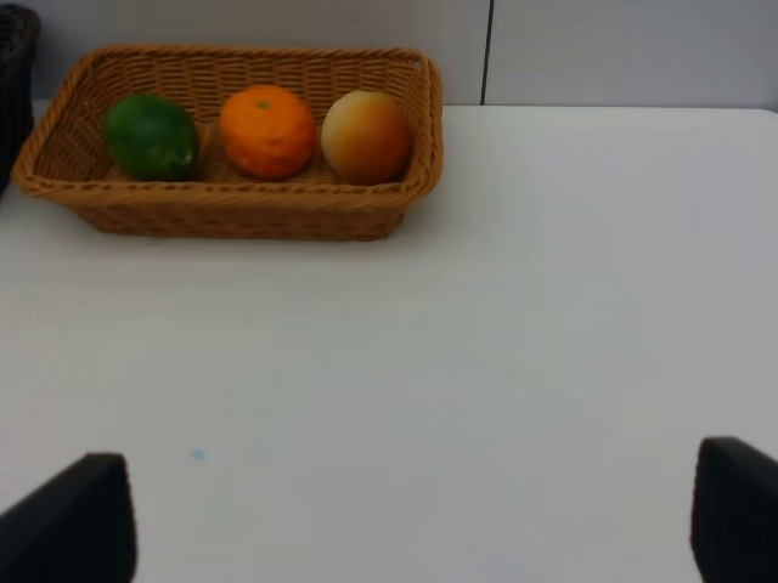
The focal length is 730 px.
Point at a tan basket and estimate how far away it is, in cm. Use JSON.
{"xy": [63, 167], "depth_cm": 55.2}
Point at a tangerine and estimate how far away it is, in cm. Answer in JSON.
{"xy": [269, 126], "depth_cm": 55.8}
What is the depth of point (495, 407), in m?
0.452
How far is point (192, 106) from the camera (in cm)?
64.9
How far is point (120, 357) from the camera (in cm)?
48.3
